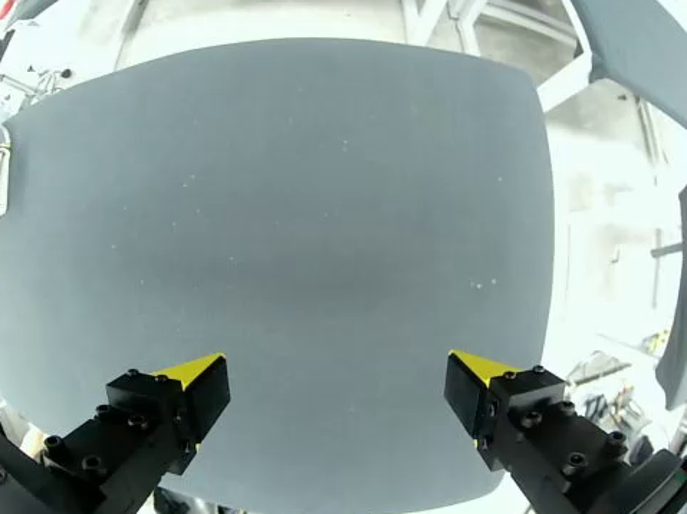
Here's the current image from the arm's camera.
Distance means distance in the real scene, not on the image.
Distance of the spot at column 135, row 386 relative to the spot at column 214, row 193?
Roughly 282 millimeters
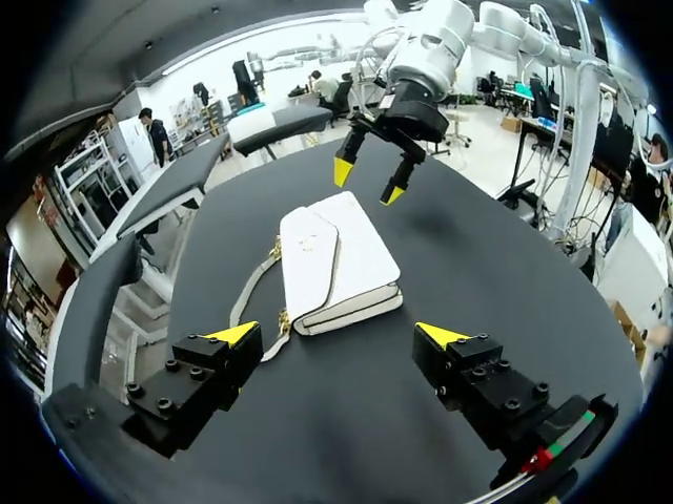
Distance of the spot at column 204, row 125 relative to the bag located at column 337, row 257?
Roughly 5531 millimeters
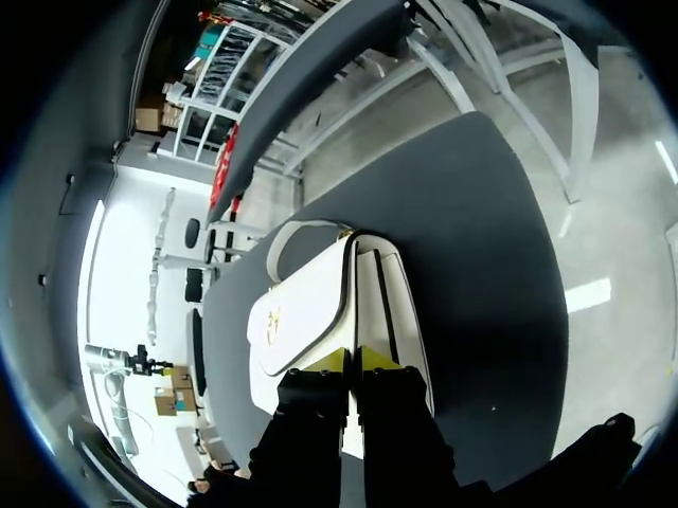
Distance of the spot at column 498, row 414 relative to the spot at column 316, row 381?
Roughly 120 millimeters
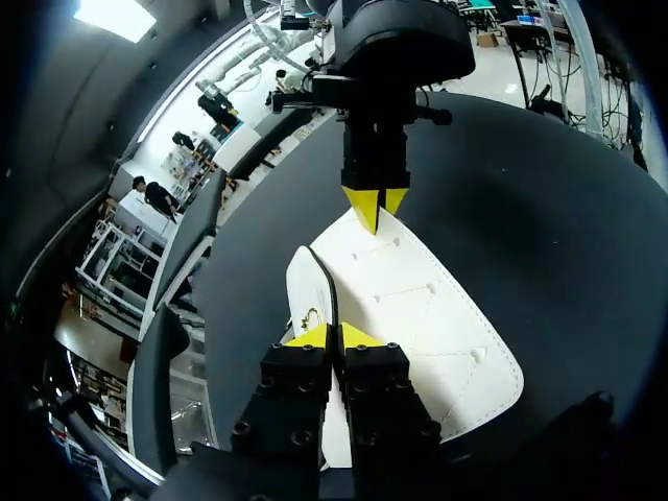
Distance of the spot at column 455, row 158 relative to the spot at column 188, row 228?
Roughly 1564 millimeters
